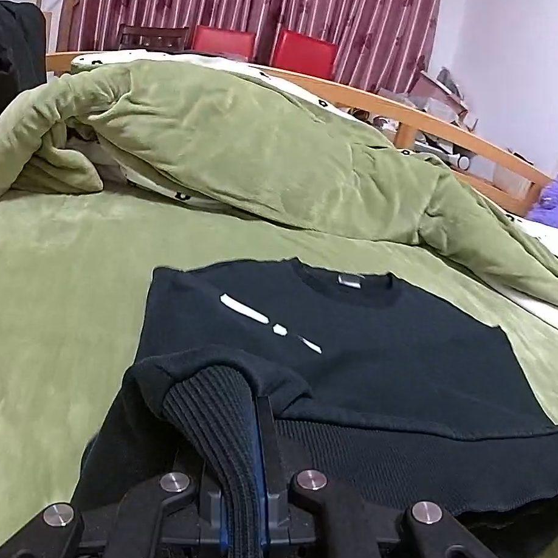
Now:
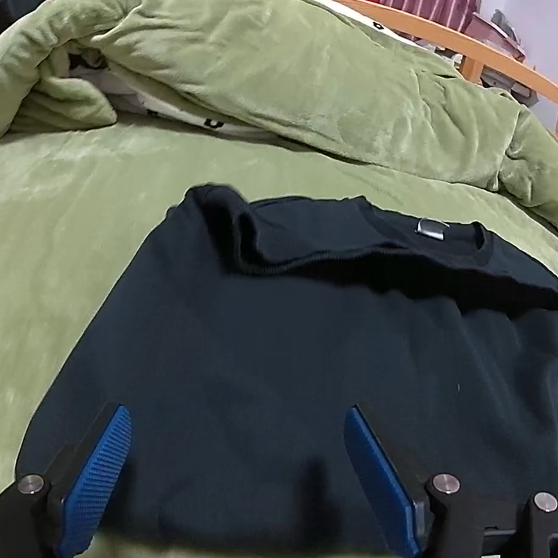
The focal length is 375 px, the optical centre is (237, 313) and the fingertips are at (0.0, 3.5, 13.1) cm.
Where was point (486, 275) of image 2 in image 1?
[392, 315]
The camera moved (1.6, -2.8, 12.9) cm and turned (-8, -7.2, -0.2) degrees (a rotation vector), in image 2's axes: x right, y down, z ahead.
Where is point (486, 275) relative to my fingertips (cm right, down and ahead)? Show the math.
In image 1: (392, 315)
Lens distortion: too large to triangulate
Depth: about 24.7 cm
Right of the camera: about 19.6 cm
Down from the camera: about -3.0 cm
From the fingertips = (right, down, depth) - fingertips = (19.6, -3.0, 24.7) - (0.0, 3.5, 13.1) = (19.6, -6.5, 11.6) cm
Is that point where the fingertips would close? no
